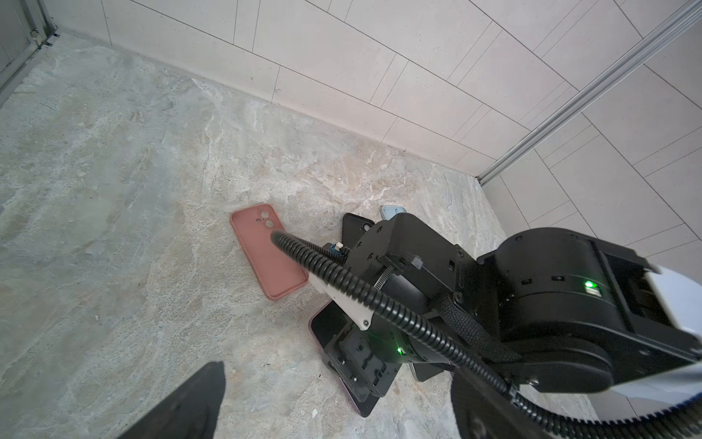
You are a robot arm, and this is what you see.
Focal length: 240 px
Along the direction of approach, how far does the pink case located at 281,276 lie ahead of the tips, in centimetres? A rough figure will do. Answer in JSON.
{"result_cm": 25}

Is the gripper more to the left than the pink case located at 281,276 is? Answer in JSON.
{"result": false}

